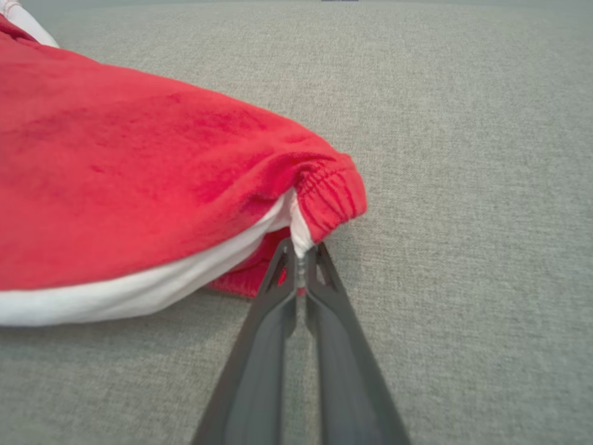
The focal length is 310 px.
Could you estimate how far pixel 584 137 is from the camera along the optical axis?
6.38 inches

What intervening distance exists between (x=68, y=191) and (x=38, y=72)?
0.065 metres

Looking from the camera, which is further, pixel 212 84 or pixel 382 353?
pixel 212 84

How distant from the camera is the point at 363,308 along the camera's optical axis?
4.55 inches

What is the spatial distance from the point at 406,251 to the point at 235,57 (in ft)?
0.614

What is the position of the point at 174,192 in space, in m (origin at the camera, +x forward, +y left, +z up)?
(0.115, 0.046, 0.011)

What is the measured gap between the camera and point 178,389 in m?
0.105

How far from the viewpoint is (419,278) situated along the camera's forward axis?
121mm

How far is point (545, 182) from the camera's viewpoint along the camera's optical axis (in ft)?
0.474

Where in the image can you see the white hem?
(301, 234)

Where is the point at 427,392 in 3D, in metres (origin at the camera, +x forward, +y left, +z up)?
(0.101, -0.043, -0.056)

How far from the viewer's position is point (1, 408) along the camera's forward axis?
0.347 feet

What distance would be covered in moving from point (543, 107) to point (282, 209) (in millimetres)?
180

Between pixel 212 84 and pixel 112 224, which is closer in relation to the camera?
pixel 112 224

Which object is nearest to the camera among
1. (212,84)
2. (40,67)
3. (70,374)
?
(70,374)

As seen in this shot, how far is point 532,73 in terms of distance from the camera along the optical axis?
0.200 meters

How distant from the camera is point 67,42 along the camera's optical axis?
266 millimetres

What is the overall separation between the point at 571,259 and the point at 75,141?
8.26 inches
